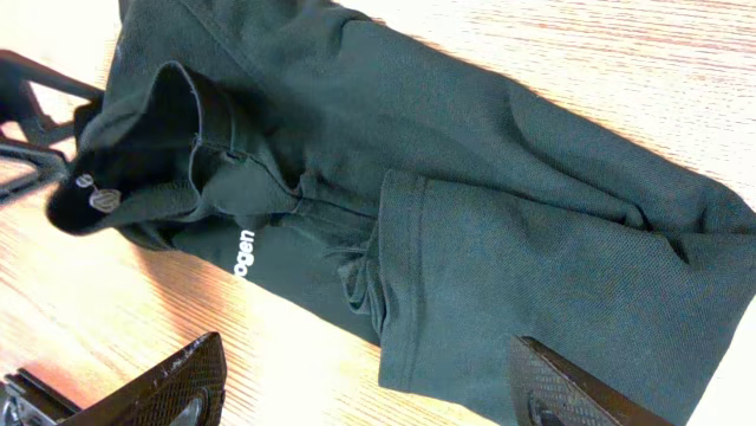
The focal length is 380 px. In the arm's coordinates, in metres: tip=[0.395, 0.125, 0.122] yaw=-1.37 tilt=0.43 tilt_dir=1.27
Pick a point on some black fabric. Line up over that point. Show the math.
Black fabric: pixel (466, 223)
Going straight down, the gripper lands at: (454, 237)
Offset right in the picture ≈ 0.005 m
Offset up in the picture ≈ 0.007 m
Picture right, in the arm's axes = (cos(yaw), sin(yaw)) = (cos(-1.37), sin(-1.37)) = (0.199, -0.980)
Picture up, in the arm's axes = (-sin(yaw), cos(yaw)) = (0.980, 0.199)
Move = offset right * picture right + offset up * picture up = 0.005 * (0.199, -0.980) + 0.007 * (0.980, 0.199) = (0.008, -0.004) m
Goal = tip + move = (0.395, 0.125) + (0.008, -0.004) = (0.403, 0.121) m
Length of the move = sqrt(0.008^2 + (-0.004)^2) = 0.009 m
Lined up before the move (within 0.02 m)? 0.009 < 0.02, so yes
